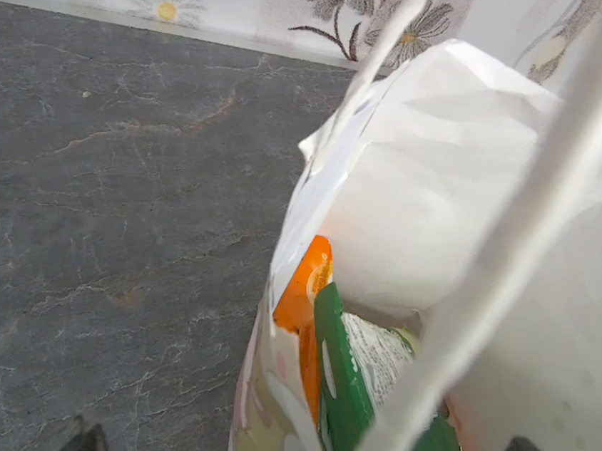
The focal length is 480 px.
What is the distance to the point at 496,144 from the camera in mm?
188

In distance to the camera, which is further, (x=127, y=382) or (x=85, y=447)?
(x=127, y=382)

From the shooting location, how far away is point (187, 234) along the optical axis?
388 millimetres

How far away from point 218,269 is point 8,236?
151 mm

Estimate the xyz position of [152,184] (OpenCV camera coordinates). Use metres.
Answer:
(-0.124, -0.034, 0.398)

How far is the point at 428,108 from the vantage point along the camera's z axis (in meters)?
0.18

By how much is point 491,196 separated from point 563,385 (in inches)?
3.88

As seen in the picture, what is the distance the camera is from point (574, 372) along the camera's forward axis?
237mm

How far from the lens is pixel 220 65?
0.48 m

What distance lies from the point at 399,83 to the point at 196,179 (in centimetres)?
27.6

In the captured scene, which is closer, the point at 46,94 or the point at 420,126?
the point at 420,126

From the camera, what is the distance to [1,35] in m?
0.42

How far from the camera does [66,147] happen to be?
38.9 cm

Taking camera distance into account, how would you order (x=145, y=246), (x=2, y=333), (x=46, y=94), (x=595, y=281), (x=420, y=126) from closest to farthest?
1. (x=420, y=126)
2. (x=595, y=281)
3. (x=2, y=333)
4. (x=145, y=246)
5. (x=46, y=94)

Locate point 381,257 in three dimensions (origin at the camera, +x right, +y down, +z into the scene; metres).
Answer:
(0.046, 0.016, 0.275)

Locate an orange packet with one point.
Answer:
(302, 294)

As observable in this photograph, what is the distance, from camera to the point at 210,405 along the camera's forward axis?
1.099ft

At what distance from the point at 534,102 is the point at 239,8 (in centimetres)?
42.0
